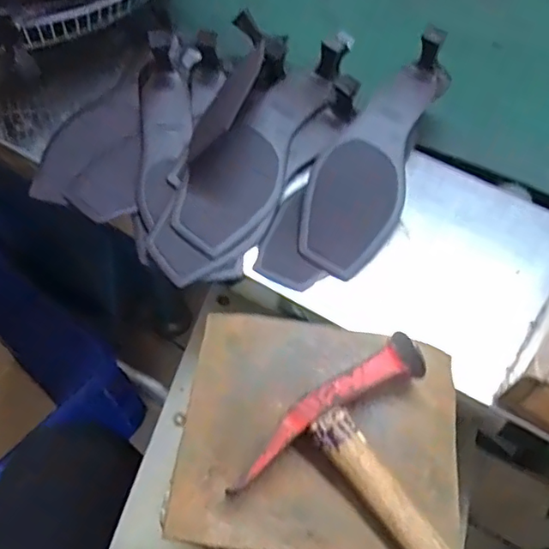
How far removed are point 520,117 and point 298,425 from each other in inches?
17.17

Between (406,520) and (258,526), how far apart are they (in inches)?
3.46

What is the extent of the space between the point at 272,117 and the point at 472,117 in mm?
221

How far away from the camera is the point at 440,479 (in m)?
0.373

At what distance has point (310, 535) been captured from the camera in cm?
34.6

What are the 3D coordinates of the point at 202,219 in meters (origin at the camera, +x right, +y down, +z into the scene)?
(-0.060, -0.046, 0.480)

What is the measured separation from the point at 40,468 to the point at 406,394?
414 mm

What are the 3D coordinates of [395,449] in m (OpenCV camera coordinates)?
(0.077, 0.112, 0.368)

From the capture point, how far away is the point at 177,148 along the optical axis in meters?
0.517

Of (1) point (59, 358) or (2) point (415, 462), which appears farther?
(1) point (59, 358)

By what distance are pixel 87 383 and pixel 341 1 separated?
67.8 cm

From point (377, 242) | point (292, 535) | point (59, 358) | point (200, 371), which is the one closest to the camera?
point (292, 535)

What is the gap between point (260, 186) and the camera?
501 mm

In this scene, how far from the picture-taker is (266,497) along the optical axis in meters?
0.356

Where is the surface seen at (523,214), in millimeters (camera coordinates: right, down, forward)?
(222, -54, 512)

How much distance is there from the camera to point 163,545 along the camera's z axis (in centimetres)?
47.8

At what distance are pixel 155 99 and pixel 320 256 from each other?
22.3 centimetres

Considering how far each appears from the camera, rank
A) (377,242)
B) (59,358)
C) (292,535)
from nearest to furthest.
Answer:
(292,535), (377,242), (59,358)

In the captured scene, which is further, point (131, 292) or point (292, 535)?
point (131, 292)

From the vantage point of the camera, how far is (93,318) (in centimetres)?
116.6

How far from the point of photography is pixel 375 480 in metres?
0.345

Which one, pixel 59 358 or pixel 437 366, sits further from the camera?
pixel 59 358

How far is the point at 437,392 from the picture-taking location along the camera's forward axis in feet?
1.324
